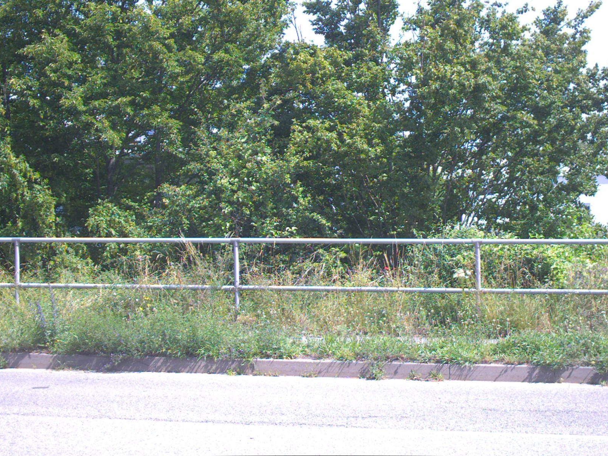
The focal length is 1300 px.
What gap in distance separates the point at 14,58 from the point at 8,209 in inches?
109

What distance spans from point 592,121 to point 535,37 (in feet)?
4.67

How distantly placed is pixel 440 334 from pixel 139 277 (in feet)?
16.7

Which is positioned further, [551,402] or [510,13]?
[510,13]

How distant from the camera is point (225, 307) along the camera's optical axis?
53.0ft

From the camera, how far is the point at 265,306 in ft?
53.3

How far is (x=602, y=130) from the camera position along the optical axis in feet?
58.9

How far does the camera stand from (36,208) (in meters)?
18.7

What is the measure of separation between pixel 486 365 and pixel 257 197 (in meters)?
5.92

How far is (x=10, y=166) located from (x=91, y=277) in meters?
2.11

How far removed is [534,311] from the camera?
15431 mm

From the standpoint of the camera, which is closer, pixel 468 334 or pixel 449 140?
pixel 468 334

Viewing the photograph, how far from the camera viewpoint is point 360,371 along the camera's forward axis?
12795 millimetres

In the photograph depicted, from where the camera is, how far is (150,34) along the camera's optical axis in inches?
769

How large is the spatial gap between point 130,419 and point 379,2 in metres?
11.4

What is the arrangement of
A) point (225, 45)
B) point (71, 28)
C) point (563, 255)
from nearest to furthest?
point (563, 255) → point (71, 28) → point (225, 45)

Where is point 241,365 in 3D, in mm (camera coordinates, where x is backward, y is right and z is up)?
(-13113, -627, -1372)

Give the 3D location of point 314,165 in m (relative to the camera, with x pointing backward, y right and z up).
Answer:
(-17.47, 0.13, 0.83)

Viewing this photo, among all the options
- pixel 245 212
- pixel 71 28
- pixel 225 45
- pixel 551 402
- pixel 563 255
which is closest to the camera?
pixel 551 402

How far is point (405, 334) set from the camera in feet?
51.3

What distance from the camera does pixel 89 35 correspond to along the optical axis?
21.5 meters

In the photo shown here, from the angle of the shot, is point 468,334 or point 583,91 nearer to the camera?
point 468,334

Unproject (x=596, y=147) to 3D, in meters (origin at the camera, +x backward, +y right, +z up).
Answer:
(-17.91, 4.04, 1.10)
